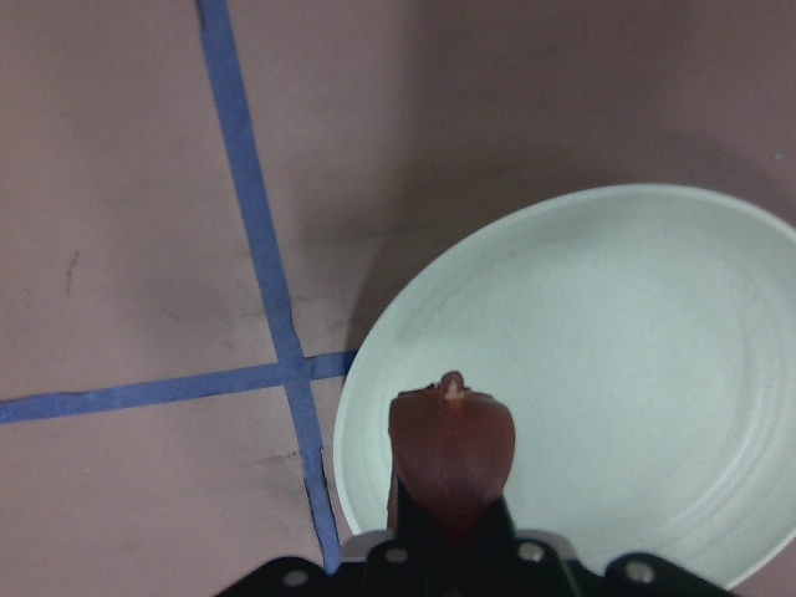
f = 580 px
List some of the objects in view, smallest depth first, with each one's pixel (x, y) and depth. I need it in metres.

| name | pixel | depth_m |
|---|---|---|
| blue tape | [223, 66] | 0.182 |
| blue tape | [330, 365] | 0.224 |
| white plate | [638, 342] | 0.224 |
| blue tape | [192, 387] | 0.225 |

